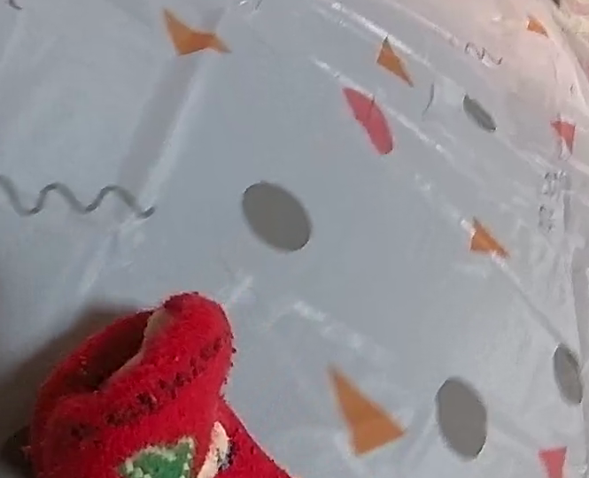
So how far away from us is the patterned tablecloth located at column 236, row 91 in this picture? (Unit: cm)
about 21.8 centimetres

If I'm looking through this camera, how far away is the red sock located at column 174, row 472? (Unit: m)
about 0.086 metres

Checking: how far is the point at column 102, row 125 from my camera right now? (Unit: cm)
about 17.2 centimetres

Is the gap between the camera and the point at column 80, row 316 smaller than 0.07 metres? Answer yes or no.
no

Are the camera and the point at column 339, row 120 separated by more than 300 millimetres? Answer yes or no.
no

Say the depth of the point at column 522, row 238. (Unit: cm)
about 29.1 centimetres

